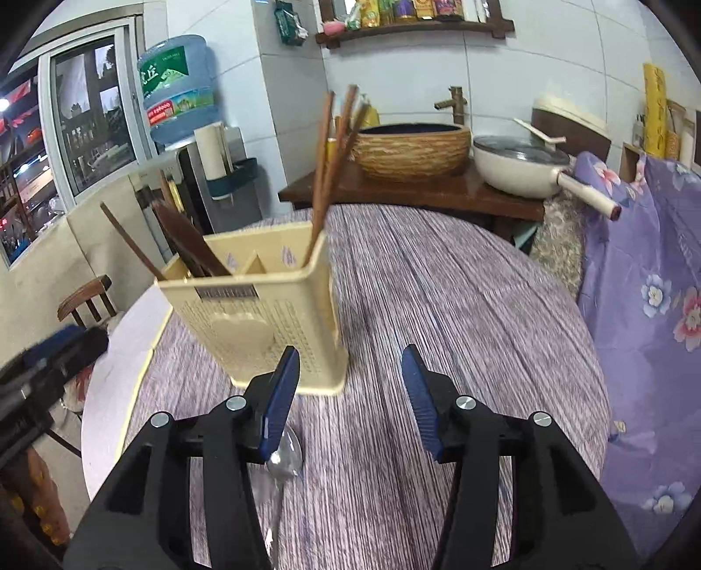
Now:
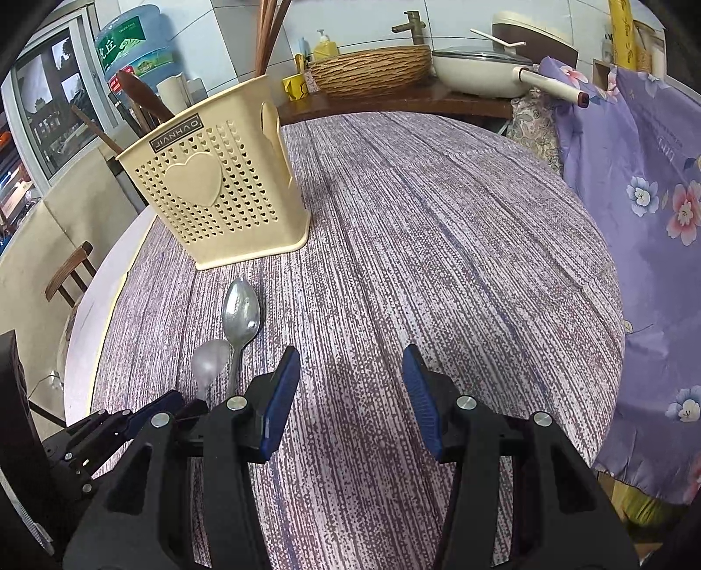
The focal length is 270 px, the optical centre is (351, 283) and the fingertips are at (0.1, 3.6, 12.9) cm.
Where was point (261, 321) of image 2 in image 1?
[301, 462]
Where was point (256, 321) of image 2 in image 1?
[298, 464]
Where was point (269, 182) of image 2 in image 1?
[318, 347]
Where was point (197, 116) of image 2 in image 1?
[252, 288]
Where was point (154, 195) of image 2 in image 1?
[196, 327]
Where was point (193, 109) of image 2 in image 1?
[250, 280]
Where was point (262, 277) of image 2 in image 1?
[301, 418]
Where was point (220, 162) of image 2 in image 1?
[272, 327]
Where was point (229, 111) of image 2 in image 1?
[289, 293]
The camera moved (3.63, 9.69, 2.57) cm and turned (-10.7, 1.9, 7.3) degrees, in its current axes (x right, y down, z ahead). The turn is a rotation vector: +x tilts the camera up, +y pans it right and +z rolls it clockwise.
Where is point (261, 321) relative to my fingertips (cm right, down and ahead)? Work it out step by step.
Same point in image 1: (301, 462)
Lens distortion: too large to triangulate
Estimated depth: about 20.3 cm
Right of the camera: about -7.0 cm
Down from the camera: about 3.0 cm
Offset = (right, down, depth) - fingertips = (-7.0, 3.0, 20.3) - (0.1, 3.6, 12.9) = (-7.1, -0.6, 7.4) cm
If I closed now, would that point be between the fingertips? no
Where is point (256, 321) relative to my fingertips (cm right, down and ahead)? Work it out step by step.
Same point in image 1: (298, 464)
Lens distortion: too large to triangulate
Estimated depth: about 19.4 cm
Right of the camera: about -7.1 cm
Down from the camera: about 2.9 cm
Offset = (right, down, depth) - fingertips = (-7.1, 2.9, 19.4) - (0.1, 3.6, 12.9) = (-7.2, -0.7, 6.5) cm
If I closed now, would that point be between the fingertips? no
